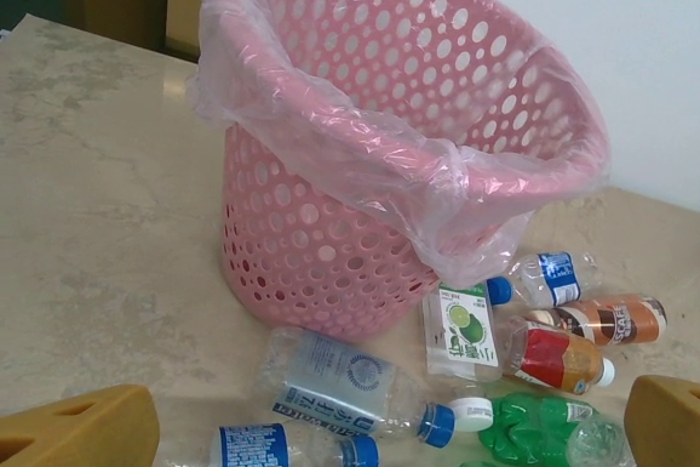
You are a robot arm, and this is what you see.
### I'd like to know the width of the white cap @ <472, 410>. Report lengths in inches. Leave out the unit.
1.2

### I need to know which is nearer the camera, the white cap @ <472, 410> or the brown bottle @ <620, 319>.
white cap

